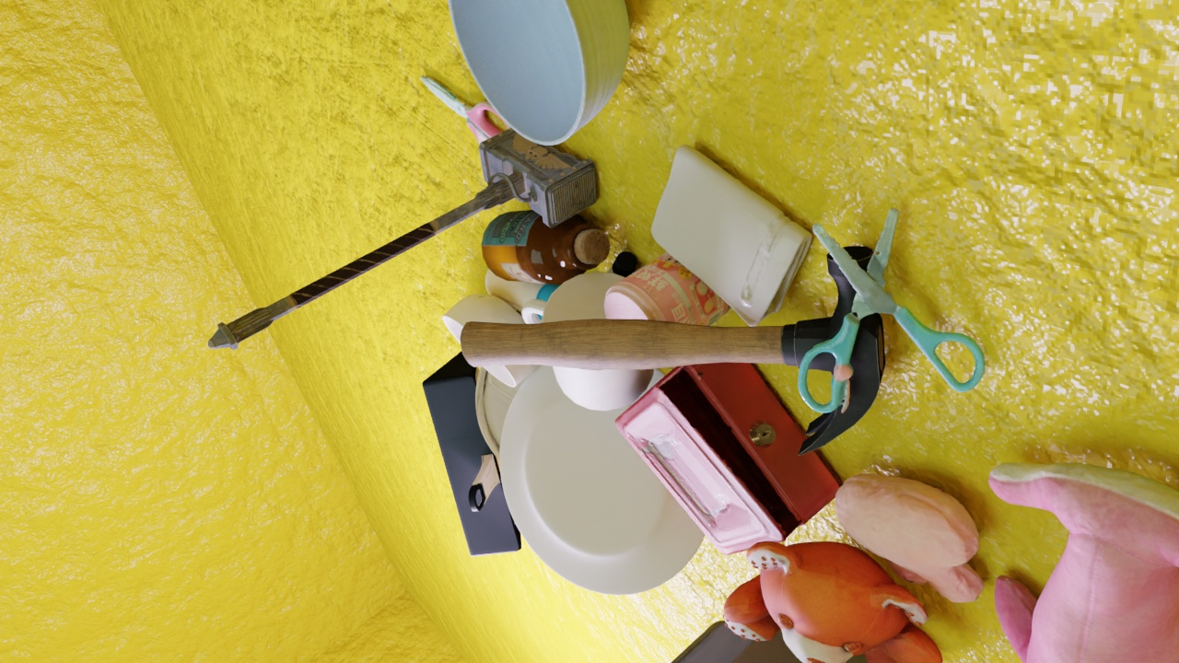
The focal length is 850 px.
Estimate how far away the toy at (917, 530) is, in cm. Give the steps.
Opposite edges: (835, 508), (983, 582)
Real size ≈ 11.4 cm
Apparent size = √((983 - 835)² + (582 - 508)²) = 165 px
Distance = focal length × real size / apparent size = 850 × 11.4 / 165 = 58.7 cm
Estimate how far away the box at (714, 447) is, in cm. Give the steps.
Opposite edges: (666, 374), (794, 530)
Real size ≈ 16.6 cm
Apparent size = √((794 - 666)² + (530 - 374)²) = 202 px
Distance = focal length × real size / apparent size = 850 × 16.6 / 202 = 69.9 cm
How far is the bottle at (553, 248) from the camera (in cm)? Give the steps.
Opposite edges: (482, 240), (608, 253)
Real size ≈ 11.4 cm
Apparent size = √((608 - 482)² + (253 - 240)²) = 127 px
Distance = focal length × real size / apparent size = 850 × 11.4 / 127 = 76.3 cm
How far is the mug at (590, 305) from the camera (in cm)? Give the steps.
Opposite edges: (577, 275), (620, 409)
Real size ≈ 12.2 cm
Apparent size = √((620 - 577)² + (409 - 275)²) = 141 px
Distance = focal length × real size / apparent size = 850 × 12.2 / 141 = 73.5 cm
